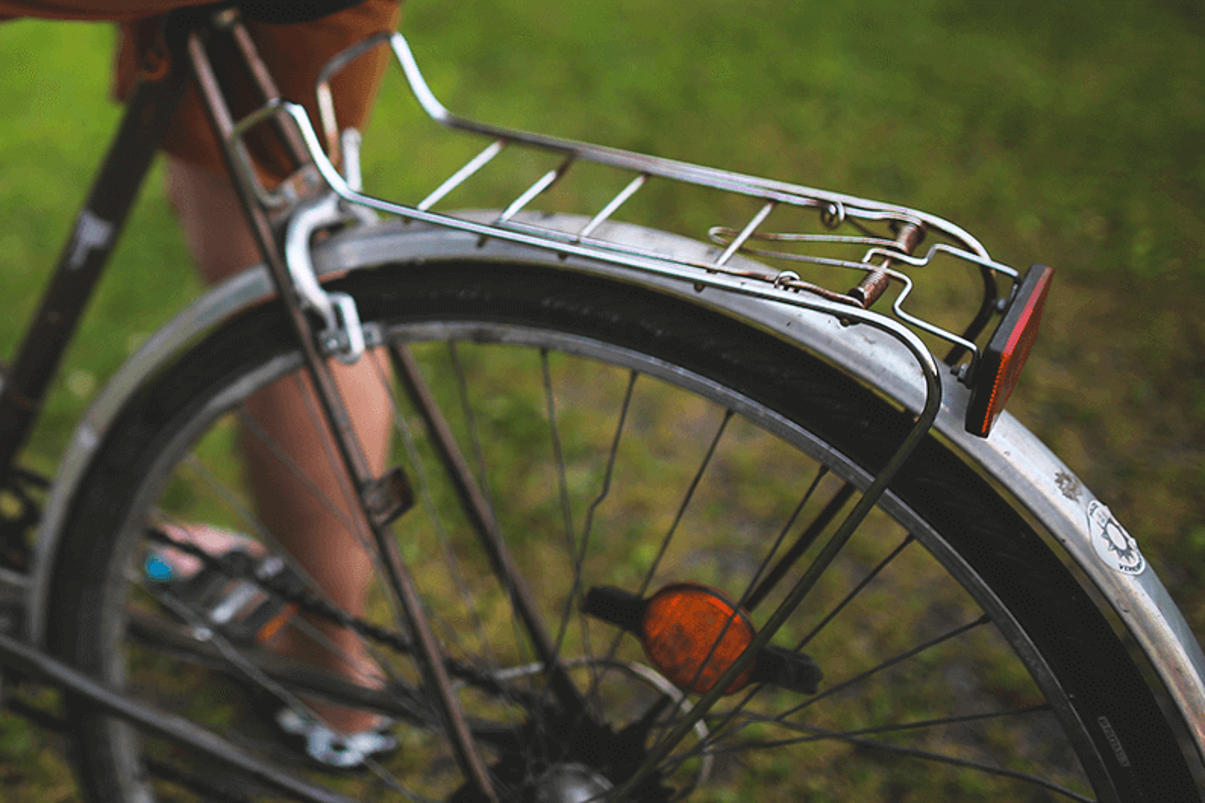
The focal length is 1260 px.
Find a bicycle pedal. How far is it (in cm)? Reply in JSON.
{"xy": [231, 594], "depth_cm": 77.2}
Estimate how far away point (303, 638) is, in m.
0.81
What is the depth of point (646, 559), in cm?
96.5
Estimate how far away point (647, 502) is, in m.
1.02
